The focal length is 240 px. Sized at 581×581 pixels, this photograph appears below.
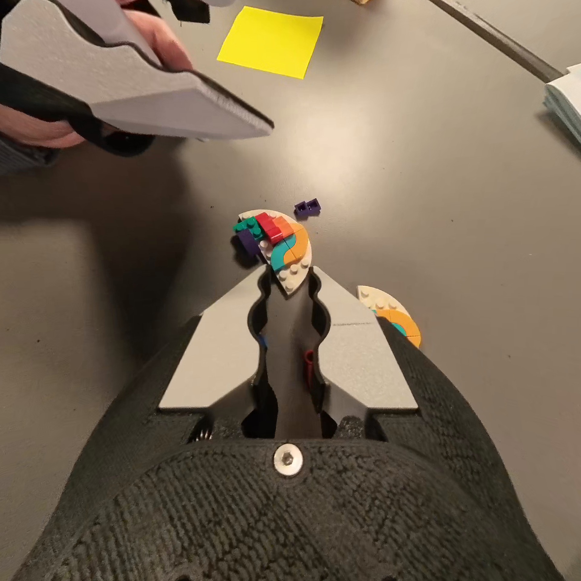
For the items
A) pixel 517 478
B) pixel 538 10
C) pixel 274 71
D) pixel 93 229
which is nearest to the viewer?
pixel 517 478

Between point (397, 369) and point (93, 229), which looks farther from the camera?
point (93, 229)

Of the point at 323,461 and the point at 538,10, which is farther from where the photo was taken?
the point at 538,10

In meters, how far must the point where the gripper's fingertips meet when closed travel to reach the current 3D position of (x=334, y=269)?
0.029

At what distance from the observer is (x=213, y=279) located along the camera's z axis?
15.3 centimetres

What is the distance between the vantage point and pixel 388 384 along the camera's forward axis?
69mm

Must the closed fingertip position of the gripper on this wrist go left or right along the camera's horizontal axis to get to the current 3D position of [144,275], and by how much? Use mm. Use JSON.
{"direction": "left", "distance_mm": 91}

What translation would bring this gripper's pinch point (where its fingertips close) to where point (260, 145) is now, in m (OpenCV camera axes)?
(-0.022, -0.096, 0.031)

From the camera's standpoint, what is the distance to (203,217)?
16.5 cm

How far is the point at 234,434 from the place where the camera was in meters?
0.058

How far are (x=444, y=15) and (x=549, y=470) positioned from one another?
377mm

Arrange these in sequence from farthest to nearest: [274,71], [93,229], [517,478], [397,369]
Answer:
[274,71]
[93,229]
[517,478]
[397,369]

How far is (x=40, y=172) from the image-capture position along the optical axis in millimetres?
172

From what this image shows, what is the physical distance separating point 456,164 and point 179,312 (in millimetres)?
225

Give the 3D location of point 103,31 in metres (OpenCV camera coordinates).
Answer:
(-0.084, -0.116, 0.109)

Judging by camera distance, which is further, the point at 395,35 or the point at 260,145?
the point at 395,35

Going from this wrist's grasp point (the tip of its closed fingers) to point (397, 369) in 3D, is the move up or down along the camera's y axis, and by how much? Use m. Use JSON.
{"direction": "down", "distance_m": 0.038}

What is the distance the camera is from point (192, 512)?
0.043 meters

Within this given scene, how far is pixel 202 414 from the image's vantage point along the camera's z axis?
63 millimetres

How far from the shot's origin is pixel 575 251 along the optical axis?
0.166 meters

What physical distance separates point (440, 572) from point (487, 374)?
0.138 metres

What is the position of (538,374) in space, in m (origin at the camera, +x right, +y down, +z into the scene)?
(0.144, 0.049, 0.141)

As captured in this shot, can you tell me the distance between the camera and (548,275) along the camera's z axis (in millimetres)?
160

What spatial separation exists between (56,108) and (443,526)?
161mm

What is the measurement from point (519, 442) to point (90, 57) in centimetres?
25.3

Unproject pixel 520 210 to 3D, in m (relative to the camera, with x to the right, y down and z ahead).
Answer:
(0.164, -0.057, 0.174)

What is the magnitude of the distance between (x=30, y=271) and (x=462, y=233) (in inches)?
11.05
